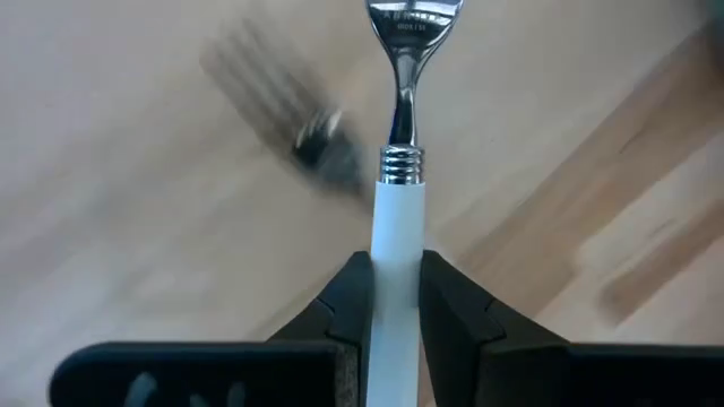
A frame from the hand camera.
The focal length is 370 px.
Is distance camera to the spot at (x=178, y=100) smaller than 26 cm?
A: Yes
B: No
A
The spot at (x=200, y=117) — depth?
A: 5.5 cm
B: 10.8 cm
B
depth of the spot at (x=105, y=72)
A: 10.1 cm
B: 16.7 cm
A
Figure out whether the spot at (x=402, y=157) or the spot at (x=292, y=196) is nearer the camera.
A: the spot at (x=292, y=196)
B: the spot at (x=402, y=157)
B
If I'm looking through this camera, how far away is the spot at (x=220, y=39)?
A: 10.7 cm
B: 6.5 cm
A
